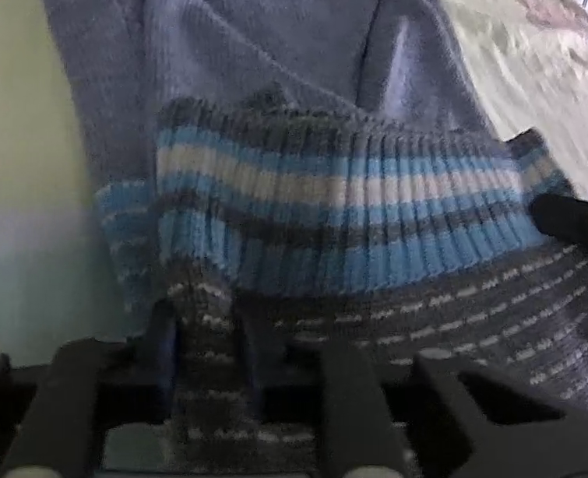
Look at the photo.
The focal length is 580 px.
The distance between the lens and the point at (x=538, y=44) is 426mm.
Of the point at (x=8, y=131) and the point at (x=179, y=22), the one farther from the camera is the point at (x=179, y=22).
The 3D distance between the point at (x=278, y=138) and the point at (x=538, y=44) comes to 344mm.
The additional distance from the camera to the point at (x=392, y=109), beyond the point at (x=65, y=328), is 87mm.
